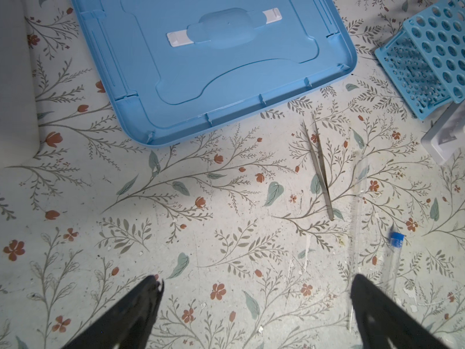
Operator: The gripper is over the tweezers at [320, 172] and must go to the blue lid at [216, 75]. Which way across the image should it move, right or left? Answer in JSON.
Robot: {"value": "left"}
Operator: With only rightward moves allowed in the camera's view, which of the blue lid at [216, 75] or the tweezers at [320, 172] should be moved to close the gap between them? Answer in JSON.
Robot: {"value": "the blue lid"}
